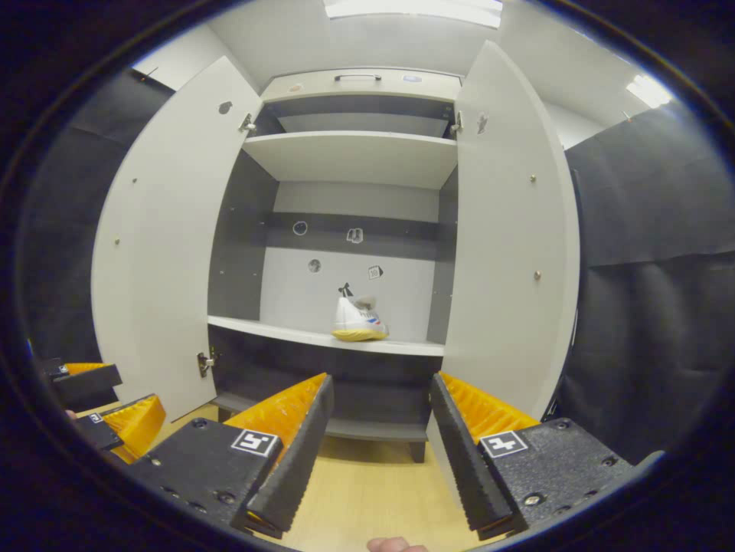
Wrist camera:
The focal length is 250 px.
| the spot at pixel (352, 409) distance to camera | 45 cm. |
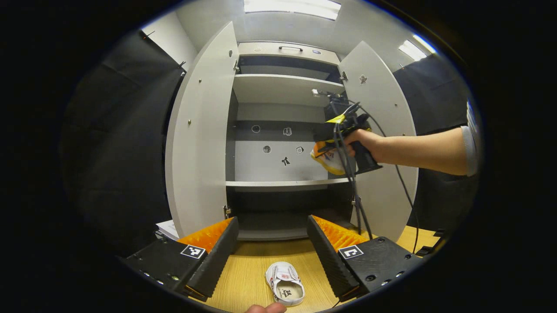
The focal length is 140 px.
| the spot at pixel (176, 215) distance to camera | 13 cm. |
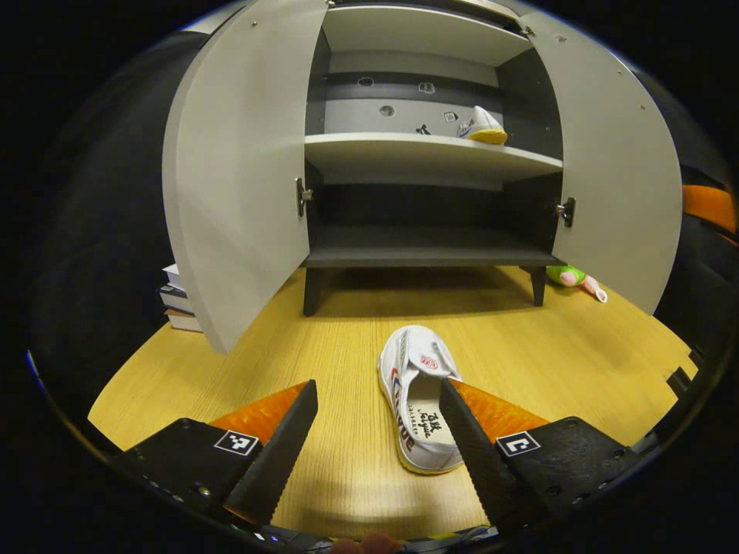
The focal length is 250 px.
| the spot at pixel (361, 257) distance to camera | 28 cm. |
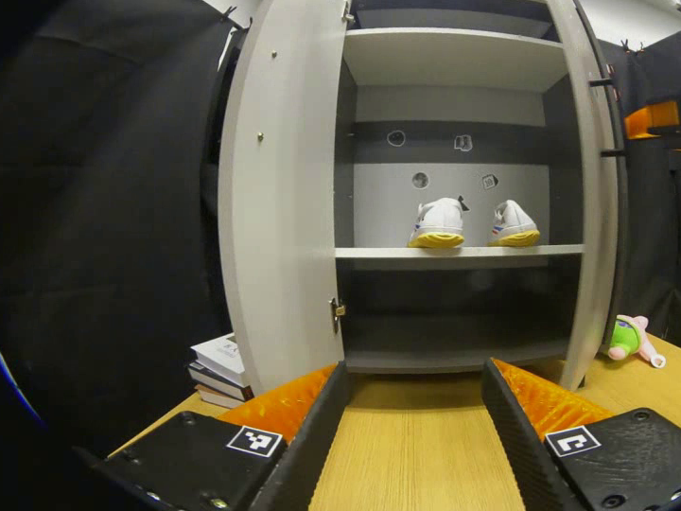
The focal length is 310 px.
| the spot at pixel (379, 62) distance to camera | 54 cm. |
